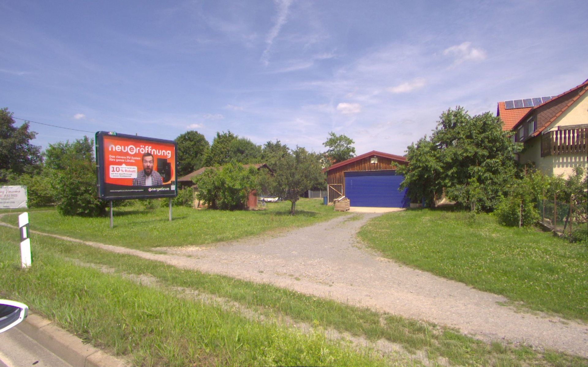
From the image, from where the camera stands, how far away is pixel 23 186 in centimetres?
2435

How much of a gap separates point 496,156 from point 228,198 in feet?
58.9

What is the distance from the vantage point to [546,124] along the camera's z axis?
17.4 m

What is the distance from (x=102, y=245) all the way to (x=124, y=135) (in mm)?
5624

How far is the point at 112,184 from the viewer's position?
13041mm

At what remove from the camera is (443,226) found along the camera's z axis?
12.5 m

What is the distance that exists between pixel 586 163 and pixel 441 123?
839 centimetres

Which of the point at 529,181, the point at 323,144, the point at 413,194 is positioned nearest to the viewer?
the point at 529,181

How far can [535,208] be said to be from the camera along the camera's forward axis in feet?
46.8

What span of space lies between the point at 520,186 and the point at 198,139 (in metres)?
58.7

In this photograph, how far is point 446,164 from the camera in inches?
792

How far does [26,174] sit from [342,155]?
153 ft

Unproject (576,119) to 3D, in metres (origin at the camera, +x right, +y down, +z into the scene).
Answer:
(15.14, -3.58, 16.16)

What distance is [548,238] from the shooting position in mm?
9806

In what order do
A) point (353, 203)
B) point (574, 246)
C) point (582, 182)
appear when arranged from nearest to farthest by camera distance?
point (574, 246)
point (582, 182)
point (353, 203)

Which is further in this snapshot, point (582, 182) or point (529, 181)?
point (529, 181)

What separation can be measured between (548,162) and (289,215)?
1439 cm

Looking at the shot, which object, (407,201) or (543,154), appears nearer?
(543,154)

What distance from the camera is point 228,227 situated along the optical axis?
527 inches

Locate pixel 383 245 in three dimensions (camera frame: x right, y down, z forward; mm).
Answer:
(2807, 1694, 9434)

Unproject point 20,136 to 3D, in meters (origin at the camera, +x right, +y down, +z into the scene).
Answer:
(-25.49, -4.70, 27.97)

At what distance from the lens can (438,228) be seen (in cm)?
1203

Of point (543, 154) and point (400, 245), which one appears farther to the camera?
point (543, 154)
